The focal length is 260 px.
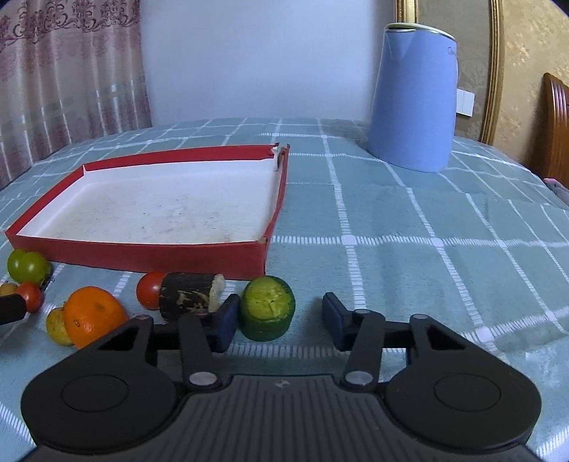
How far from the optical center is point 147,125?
1232 mm

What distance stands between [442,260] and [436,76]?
27.0 centimetres

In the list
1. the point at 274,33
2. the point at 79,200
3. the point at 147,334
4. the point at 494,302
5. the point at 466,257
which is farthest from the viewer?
the point at 274,33

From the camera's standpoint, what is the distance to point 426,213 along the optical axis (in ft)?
0.84

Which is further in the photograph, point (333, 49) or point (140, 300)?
point (333, 49)

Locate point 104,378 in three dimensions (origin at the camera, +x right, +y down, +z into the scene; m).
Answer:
(-0.044, 0.035, 0.048)

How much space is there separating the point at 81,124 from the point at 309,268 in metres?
1.22

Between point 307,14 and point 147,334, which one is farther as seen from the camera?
point 307,14

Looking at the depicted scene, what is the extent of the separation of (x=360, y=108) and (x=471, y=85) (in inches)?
17.83

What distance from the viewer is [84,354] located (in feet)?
0.18

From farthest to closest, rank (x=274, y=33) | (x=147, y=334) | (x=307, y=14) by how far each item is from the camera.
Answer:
(x=274, y=33) → (x=307, y=14) → (x=147, y=334)

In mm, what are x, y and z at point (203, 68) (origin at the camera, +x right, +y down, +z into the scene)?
(-350, -764, 989)

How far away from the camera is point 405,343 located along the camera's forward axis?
0.09m

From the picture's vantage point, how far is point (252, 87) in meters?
0.99

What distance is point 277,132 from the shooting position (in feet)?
1.60

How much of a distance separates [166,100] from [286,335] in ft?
4.49

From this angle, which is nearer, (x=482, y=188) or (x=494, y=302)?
(x=494, y=302)

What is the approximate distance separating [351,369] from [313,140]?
44.3 centimetres

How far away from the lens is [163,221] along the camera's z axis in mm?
247

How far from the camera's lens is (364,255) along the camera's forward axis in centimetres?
20.5

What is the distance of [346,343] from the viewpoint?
0.320 ft

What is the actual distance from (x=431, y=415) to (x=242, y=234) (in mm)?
202

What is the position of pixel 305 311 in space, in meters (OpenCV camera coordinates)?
(0.015, 0.047, 0.164)
